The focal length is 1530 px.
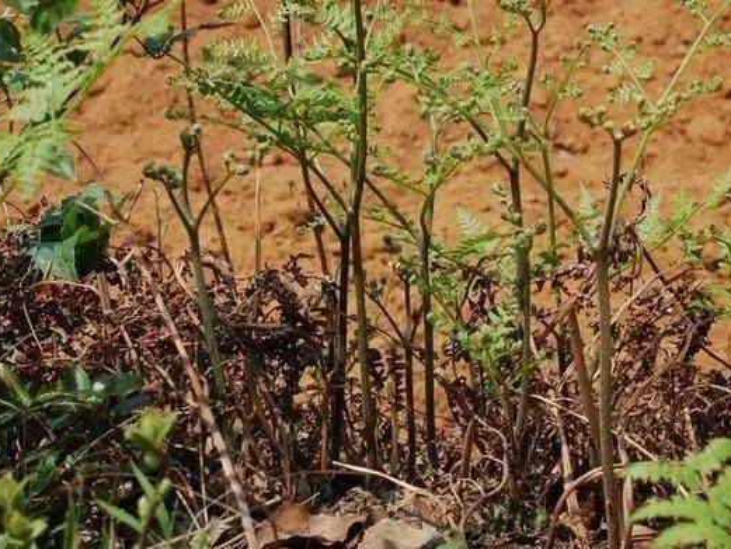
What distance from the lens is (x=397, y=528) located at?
2.15 meters

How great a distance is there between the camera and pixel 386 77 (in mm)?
2020

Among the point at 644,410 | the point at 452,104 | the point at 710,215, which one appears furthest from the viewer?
the point at 710,215

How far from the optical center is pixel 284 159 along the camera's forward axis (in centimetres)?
509

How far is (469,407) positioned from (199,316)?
0.46 m

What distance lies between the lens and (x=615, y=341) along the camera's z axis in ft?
8.27

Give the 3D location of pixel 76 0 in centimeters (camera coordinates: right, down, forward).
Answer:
(-38, -36, 201)

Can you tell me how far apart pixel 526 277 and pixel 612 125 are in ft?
1.58

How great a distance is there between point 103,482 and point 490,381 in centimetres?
64

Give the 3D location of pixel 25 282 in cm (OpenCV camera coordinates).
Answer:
(-57, 1, 256)

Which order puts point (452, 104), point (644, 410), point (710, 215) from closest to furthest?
point (452, 104) < point (644, 410) < point (710, 215)

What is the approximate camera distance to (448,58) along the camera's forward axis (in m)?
5.35

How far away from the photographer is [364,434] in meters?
2.37

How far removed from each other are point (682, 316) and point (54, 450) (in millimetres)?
1024

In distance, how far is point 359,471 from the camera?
222cm

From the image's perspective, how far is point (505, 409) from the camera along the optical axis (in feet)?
7.31

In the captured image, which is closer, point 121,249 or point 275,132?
point 275,132

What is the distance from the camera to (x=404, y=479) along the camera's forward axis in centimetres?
238

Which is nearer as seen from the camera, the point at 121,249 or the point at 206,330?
the point at 206,330

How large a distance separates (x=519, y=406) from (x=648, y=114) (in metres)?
0.63

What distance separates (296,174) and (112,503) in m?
2.96

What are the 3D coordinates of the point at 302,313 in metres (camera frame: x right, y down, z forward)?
(-0.10, 0.06, 2.46)

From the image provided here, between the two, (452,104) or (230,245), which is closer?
(452,104)
